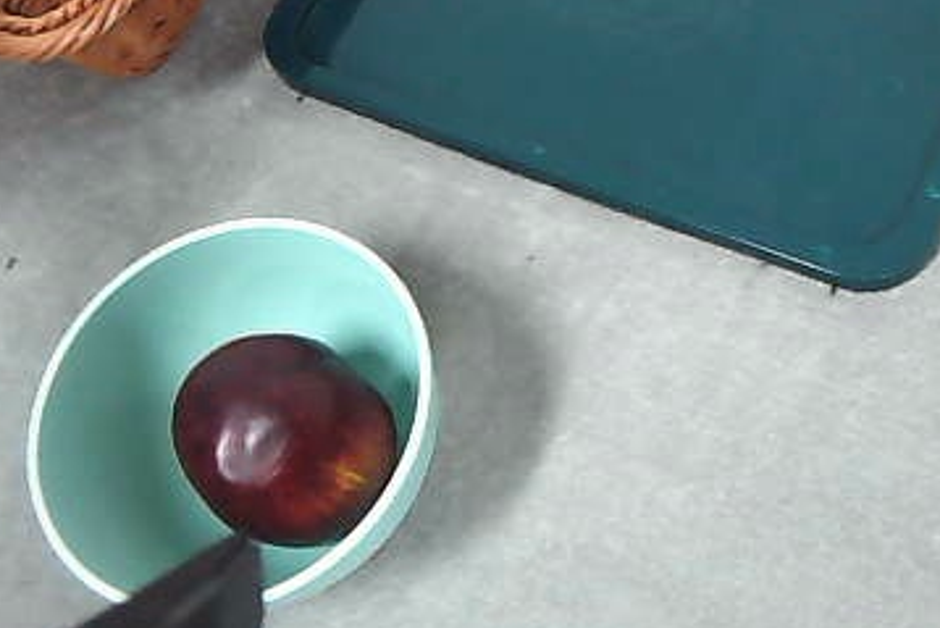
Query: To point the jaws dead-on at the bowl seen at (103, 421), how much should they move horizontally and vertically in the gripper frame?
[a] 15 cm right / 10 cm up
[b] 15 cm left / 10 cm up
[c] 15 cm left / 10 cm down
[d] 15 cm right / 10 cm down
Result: [c] 15 cm left / 10 cm down
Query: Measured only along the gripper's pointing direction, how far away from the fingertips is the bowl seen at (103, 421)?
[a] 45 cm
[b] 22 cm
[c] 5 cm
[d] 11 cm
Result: [b] 22 cm
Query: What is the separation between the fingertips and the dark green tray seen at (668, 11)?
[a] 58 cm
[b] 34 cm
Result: [b] 34 cm
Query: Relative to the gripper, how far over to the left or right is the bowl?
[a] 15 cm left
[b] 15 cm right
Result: [a] 15 cm left
